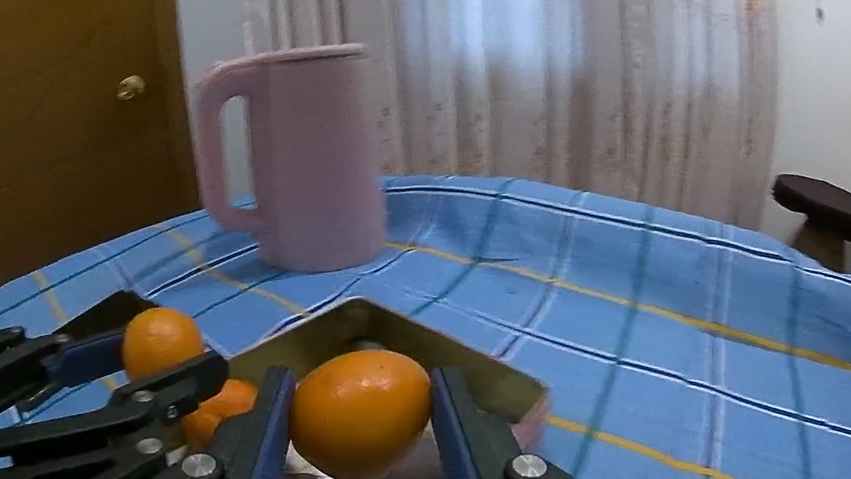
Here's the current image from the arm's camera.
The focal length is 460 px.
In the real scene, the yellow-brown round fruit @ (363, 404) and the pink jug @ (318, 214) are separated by 33.1 centimetres, point to point.
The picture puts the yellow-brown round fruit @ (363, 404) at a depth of 10.6 centimetres.
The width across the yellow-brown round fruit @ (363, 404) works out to 3.1 centimetres.
